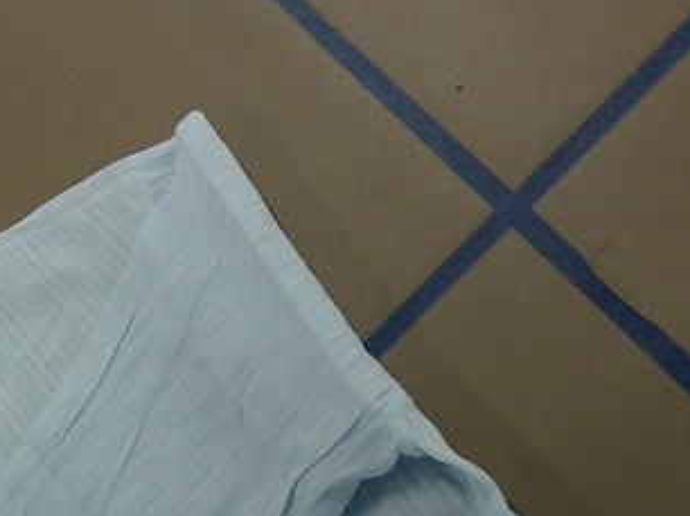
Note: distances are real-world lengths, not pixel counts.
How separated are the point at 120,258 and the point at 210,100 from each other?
0.086 meters

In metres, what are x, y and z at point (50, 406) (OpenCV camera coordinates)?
(-0.138, 0.070, 0.480)

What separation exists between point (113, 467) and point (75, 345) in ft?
0.216

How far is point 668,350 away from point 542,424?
2.00 inches

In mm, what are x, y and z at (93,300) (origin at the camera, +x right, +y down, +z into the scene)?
(-119, 20, 489)

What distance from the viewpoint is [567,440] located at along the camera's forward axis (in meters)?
0.375

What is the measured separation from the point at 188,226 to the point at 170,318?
0.141ft

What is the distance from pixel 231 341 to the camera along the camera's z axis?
17.37 inches

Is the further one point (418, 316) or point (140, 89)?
point (140, 89)

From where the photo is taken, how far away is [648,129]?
40.2 centimetres

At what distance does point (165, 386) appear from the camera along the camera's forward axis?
0.456m

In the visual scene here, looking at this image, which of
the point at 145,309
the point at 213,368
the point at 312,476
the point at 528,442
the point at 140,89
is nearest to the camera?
the point at 528,442

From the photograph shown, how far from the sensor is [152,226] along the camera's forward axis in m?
0.485

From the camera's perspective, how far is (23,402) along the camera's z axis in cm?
48.7

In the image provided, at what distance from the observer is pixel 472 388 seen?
1.301ft

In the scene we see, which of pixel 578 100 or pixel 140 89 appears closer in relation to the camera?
pixel 578 100

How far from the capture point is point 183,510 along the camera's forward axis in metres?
0.430

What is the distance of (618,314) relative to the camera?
1.256ft

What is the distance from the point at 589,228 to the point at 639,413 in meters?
0.073

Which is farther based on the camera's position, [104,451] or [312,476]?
[104,451]

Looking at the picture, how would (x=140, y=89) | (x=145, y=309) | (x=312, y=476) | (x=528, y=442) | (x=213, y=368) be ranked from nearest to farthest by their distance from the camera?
(x=528, y=442)
(x=312, y=476)
(x=213, y=368)
(x=145, y=309)
(x=140, y=89)

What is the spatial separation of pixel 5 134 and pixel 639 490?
373mm

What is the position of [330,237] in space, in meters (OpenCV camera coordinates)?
(-0.006, -0.008, 0.446)
